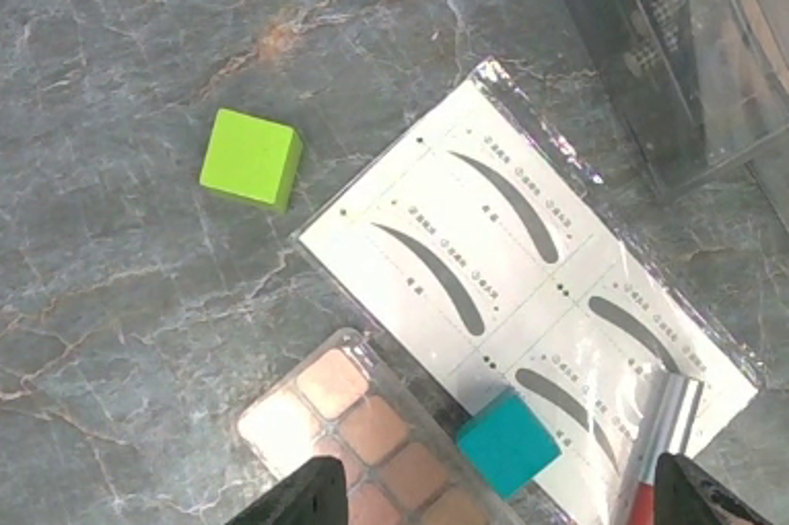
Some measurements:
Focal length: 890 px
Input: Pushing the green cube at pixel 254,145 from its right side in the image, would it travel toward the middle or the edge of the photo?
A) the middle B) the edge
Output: B) the edge
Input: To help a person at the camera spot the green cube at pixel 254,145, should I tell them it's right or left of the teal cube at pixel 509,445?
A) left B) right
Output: A) left
